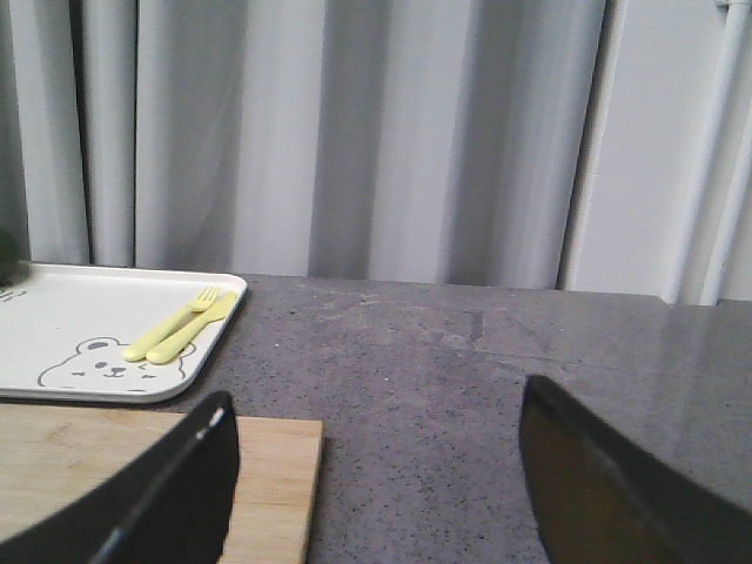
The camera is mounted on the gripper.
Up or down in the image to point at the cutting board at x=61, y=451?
down

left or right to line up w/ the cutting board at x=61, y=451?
left

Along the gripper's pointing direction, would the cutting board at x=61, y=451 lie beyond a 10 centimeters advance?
Yep.

